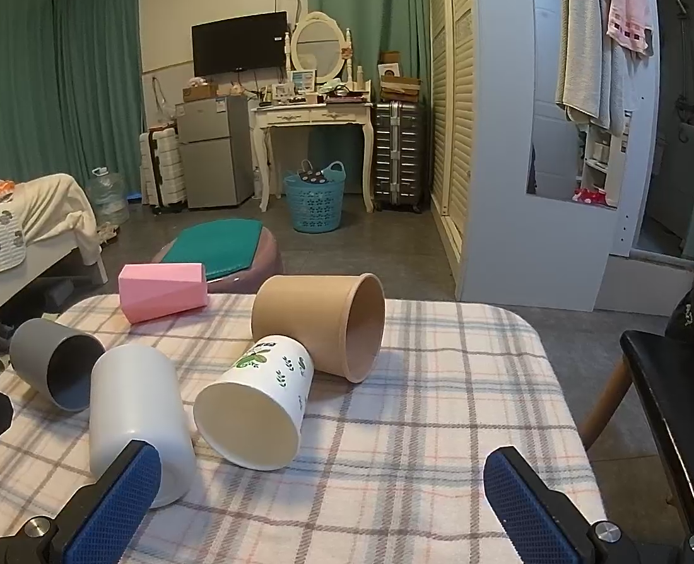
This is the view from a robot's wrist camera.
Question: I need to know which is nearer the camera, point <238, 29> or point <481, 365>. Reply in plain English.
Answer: Weighing point <238, 29> against point <481, 365> for camera distance, the nearer is point <481, 365>.

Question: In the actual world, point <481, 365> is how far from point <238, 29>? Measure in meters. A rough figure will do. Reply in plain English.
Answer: The straight-line distance between point <481, 365> and point <238, 29> is 2.9m.

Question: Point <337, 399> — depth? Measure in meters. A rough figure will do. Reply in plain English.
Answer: From the look of it, point <337, 399> is 0.3m from the camera.

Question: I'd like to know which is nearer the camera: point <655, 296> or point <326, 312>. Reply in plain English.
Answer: Measured from the camera, the closer of point <655, 296> and point <326, 312> is point <326, 312>.

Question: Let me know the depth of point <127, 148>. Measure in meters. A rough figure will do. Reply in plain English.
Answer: The range from the camera to point <127, 148> is 2.9m.

